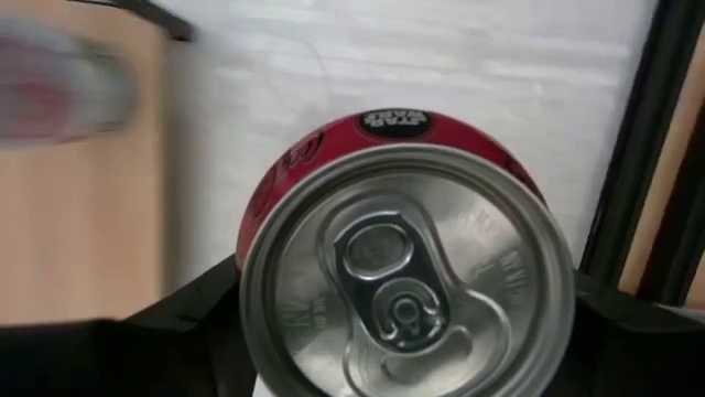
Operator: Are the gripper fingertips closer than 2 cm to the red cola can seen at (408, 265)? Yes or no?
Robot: no
